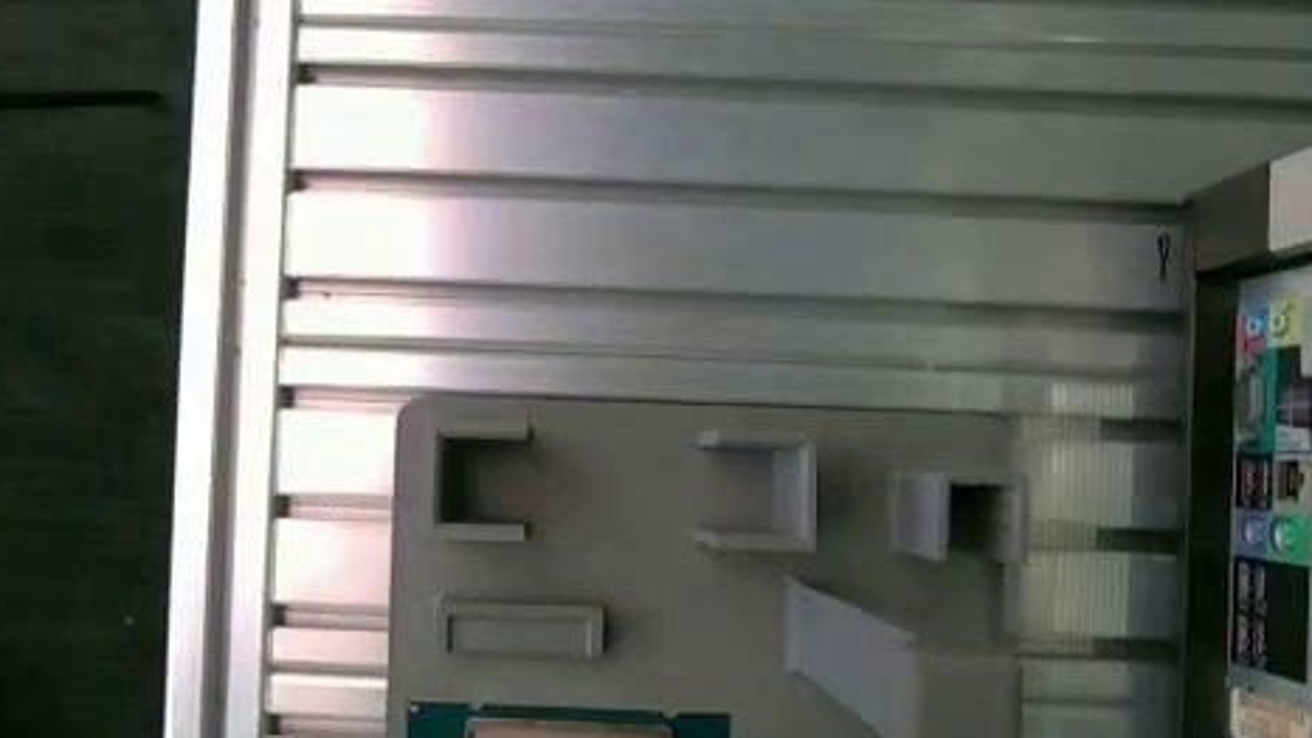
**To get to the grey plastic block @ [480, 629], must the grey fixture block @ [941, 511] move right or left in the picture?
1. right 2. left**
2

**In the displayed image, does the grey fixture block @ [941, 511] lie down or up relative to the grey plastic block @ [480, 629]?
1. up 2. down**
1

